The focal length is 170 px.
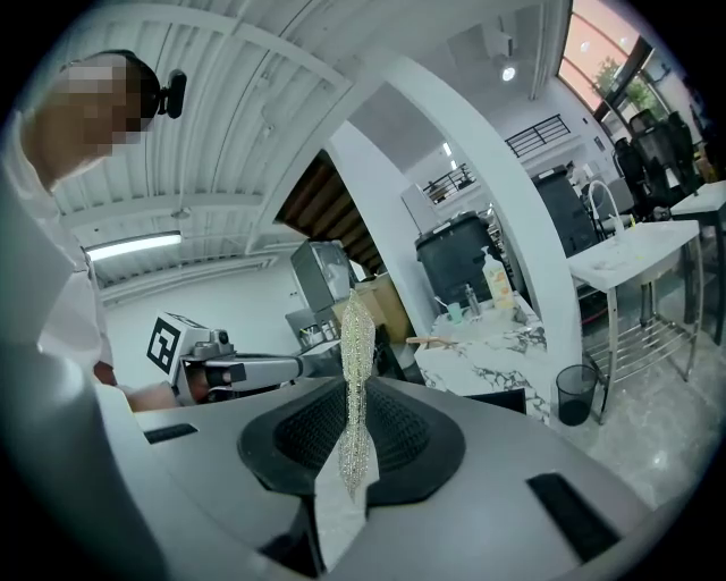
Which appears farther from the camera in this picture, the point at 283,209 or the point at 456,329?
the point at 283,209

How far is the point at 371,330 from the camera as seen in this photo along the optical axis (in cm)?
11.2

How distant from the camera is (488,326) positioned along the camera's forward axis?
72.6 centimetres

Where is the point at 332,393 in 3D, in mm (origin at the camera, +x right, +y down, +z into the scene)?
(-16, 59, 89)

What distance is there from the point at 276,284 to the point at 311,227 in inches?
60.12

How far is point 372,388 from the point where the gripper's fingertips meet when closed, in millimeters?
21

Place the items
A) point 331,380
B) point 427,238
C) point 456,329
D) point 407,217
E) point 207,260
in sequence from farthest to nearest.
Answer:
point 207,260 > point 407,217 > point 427,238 > point 456,329 > point 331,380

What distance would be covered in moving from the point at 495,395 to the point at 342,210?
2.609 metres

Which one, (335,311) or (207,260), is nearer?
(335,311)

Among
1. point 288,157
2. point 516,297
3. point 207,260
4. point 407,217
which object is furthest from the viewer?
point 207,260

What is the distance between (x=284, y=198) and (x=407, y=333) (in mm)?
2152

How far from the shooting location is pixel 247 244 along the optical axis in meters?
2.465

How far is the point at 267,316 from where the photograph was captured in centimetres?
313.5

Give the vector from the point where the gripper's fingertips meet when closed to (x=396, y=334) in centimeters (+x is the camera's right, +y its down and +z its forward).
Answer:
(28.0, 27.8, 115.9)

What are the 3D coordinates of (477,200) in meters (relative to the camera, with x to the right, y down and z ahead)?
(3.726, -2.890, 4.511)

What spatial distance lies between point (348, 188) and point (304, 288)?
1.361 m

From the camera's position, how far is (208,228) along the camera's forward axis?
1952 mm

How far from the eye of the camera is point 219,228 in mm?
2094

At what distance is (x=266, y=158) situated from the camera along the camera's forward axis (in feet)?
4.919

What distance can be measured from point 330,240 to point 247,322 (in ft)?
7.185

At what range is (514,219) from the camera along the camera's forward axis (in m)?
0.640

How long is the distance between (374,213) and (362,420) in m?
1.502

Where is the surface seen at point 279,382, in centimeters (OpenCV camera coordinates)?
(-9.1, 10.4, 17.0)

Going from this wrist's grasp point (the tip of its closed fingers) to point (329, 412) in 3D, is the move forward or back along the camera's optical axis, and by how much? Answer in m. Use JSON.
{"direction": "back", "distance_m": 0.023}

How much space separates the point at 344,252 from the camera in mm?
2363

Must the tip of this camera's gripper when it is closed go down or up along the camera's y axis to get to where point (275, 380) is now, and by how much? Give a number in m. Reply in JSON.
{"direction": "down", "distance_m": 0.046}
